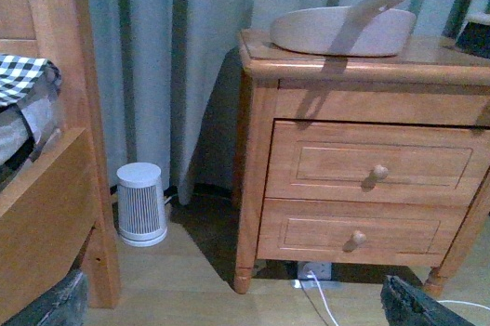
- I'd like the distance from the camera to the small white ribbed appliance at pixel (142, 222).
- 0.972 m
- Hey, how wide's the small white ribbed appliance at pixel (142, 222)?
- 0.115 m
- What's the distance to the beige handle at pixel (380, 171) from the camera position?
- 0.648 m
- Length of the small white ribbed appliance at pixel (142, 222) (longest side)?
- 0.222 m
